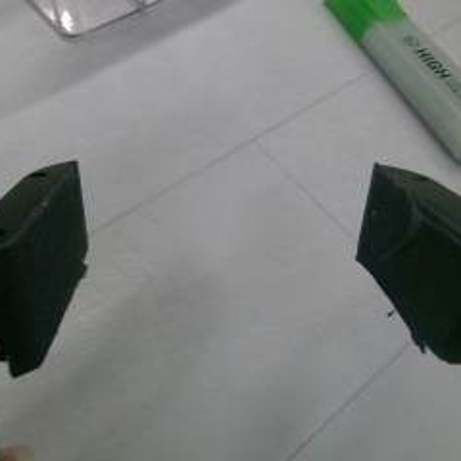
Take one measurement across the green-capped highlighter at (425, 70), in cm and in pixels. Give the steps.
Real size ~ 2.4 cm
Edge pixels: (404, 92), (444, 53)
Size in pixels = sqrt((444 - 404)**2 + (92 - 53)**2) = 56 px
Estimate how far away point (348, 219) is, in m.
0.153
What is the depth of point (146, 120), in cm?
17.2
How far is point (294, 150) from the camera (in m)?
0.168
